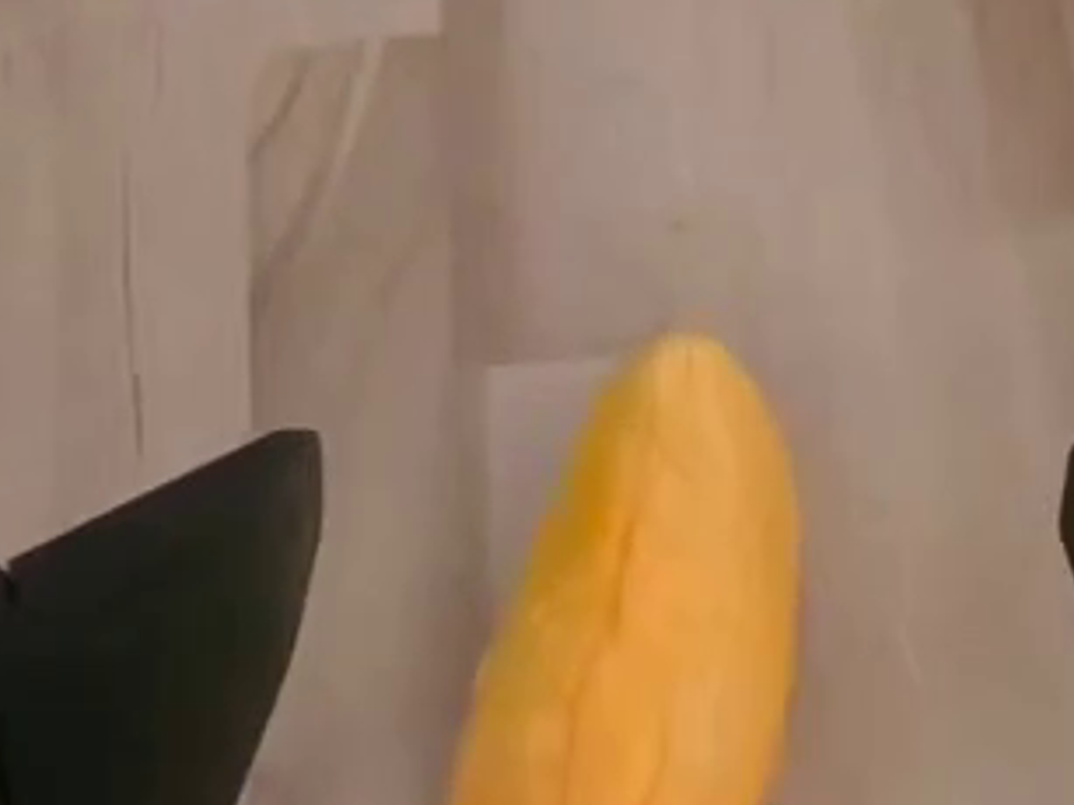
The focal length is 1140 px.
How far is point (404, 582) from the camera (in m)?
0.236
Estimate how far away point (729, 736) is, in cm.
18.0
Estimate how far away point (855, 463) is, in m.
0.233
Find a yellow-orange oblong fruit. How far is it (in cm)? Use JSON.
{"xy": [634, 645], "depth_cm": 17.9}
